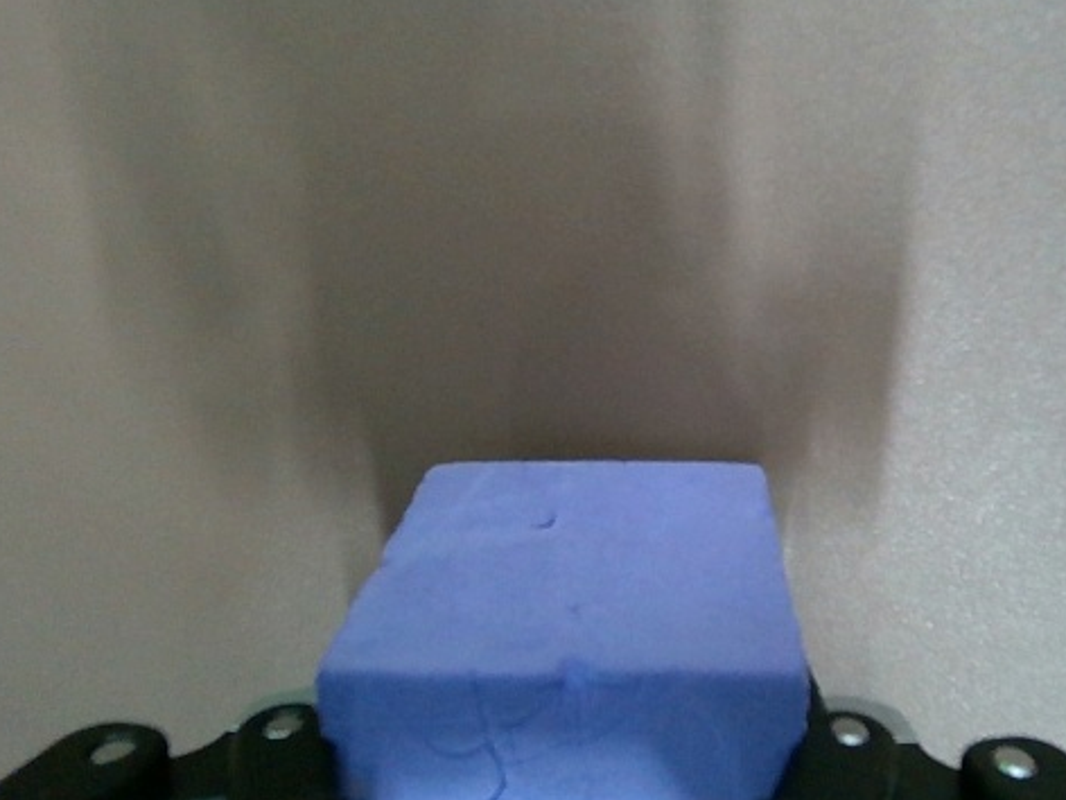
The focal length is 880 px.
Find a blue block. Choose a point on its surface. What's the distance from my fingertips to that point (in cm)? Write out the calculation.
Where the fingertips would meet: pixel (591, 675), depth ≈ 16.4 cm
Blue block: pixel (565, 679), depth ≈ 10.3 cm
Ahead = object depth − fingertip depth = 10.3 − 16.4 = -6.1 cm
Right of the fingertips ≈ 0.1 cm
Down from the fingertips ≈ -2.3 cm
Total distance = √(ahead² + right² + down²) = √((-6.1)² + 0.1² + (-2.3)²) = 6.5 cm
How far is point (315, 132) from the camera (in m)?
0.15
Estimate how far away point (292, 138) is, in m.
0.15
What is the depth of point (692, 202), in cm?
14.6
